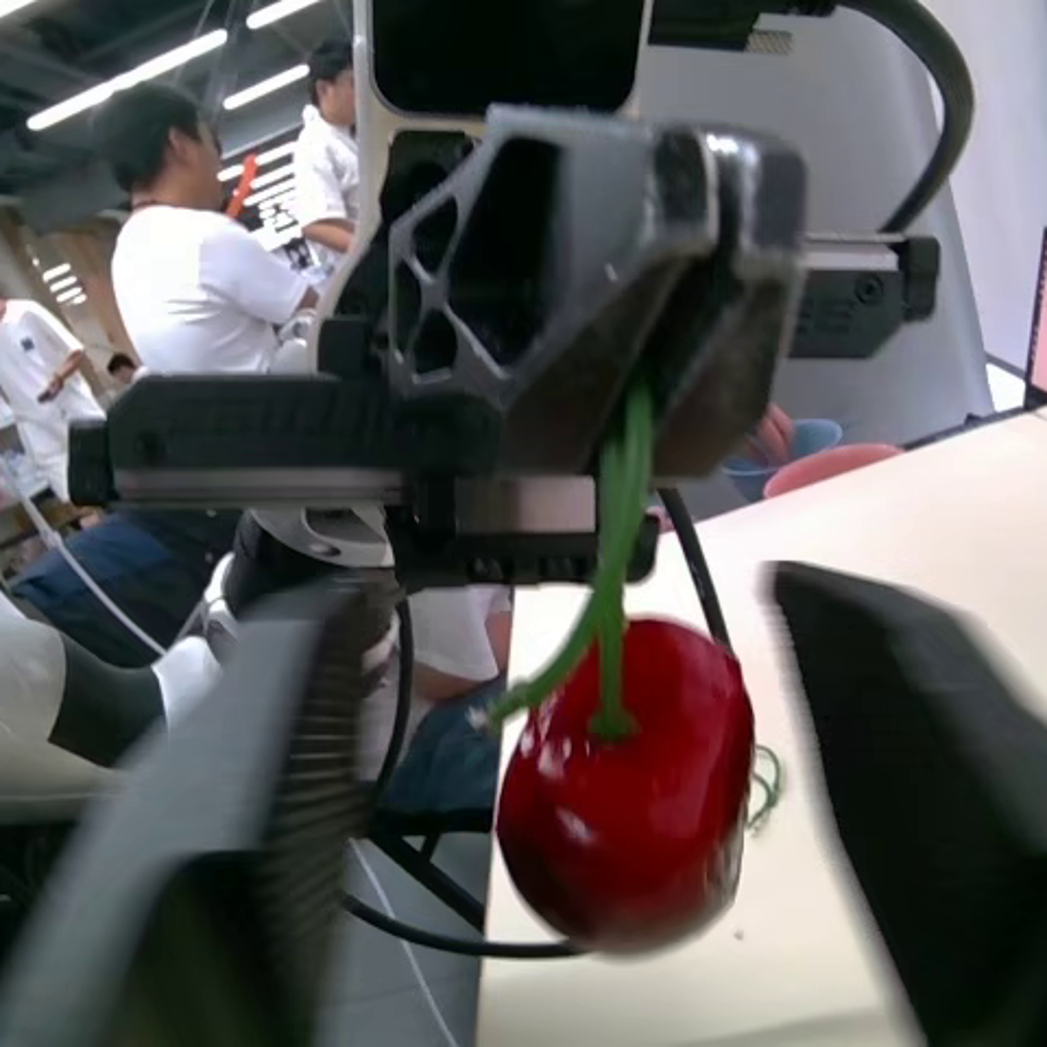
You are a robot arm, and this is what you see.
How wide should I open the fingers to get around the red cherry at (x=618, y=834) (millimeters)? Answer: The physical width of the red cherry at (x=618, y=834) comes out to 26 millimeters.
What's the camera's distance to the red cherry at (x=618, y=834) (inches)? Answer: Looking through the camera, the red cherry at (x=618, y=834) is about 3.3 inches away.
